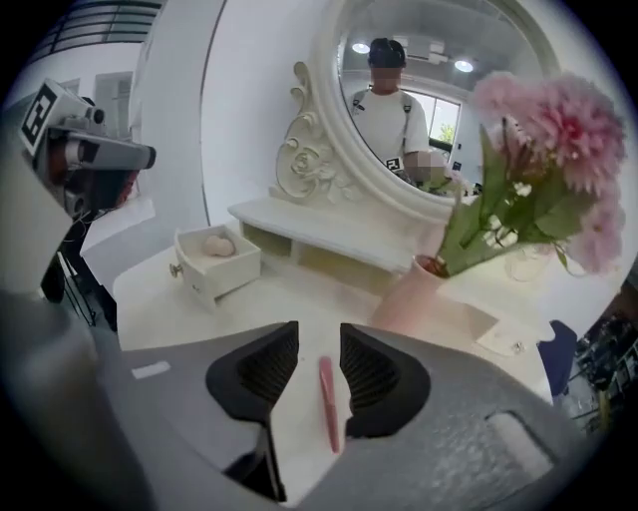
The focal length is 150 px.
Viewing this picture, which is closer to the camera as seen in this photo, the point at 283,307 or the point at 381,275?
the point at 283,307

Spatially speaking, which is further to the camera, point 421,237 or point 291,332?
point 421,237

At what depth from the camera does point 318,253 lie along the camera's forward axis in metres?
0.345

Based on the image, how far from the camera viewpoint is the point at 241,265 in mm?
219

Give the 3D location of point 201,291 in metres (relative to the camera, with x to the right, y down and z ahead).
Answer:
(-0.160, 0.055, 0.171)

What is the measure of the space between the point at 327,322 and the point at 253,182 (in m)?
0.456

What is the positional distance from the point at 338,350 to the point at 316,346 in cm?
2.9

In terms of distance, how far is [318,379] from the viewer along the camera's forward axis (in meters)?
0.141

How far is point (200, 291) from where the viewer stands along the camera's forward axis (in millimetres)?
172

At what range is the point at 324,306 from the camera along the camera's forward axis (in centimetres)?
23.3

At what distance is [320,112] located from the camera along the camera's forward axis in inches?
8.87

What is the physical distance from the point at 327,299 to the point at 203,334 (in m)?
0.193

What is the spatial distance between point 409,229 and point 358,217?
4.11 inches

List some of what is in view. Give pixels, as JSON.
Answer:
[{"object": "white desk", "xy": [159, 289]}, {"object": "slim pink makeup stick", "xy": [326, 404]}]

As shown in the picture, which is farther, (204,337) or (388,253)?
(388,253)

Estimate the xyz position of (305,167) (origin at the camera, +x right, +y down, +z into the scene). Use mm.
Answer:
(-28, -172, 282)

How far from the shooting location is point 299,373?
145 millimetres

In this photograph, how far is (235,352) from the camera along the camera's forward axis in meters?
0.060
